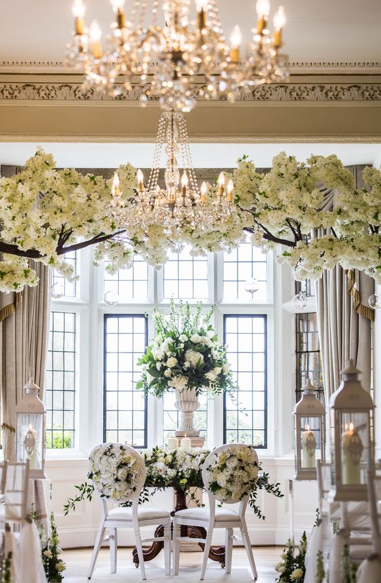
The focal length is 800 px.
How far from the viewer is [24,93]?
25.0ft

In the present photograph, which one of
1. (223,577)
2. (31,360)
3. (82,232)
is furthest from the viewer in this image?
(31,360)

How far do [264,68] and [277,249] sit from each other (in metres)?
6.11

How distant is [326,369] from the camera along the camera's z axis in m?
8.87

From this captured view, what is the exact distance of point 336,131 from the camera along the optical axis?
7.67 metres

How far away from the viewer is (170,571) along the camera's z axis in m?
7.54

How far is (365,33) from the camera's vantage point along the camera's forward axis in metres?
6.76

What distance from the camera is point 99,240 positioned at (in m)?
6.60

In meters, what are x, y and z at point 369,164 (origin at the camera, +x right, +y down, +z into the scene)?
(1.92, -1.36, 8.59)

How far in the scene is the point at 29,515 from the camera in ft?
18.4

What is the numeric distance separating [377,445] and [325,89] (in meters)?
3.72

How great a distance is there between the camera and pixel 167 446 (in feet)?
26.8

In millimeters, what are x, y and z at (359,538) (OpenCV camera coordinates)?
(984, 1435, 4674)

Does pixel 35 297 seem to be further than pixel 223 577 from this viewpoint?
Yes

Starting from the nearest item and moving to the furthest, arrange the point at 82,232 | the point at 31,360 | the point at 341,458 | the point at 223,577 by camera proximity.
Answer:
the point at 341,458 < the point at 82,232 < the point at 223,577 < the point at 31,360

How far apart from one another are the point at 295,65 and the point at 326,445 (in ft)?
13.4

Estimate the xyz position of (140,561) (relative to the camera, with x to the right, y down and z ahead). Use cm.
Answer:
(-45, 245, 728)

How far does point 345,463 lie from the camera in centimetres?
460

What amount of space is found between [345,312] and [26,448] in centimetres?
396

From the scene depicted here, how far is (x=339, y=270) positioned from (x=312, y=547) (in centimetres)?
397

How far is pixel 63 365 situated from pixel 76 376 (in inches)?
7.9

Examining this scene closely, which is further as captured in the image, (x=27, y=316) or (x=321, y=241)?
(x=27, y=316)

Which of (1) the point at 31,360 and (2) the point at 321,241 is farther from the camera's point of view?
(1) the point at 31,360
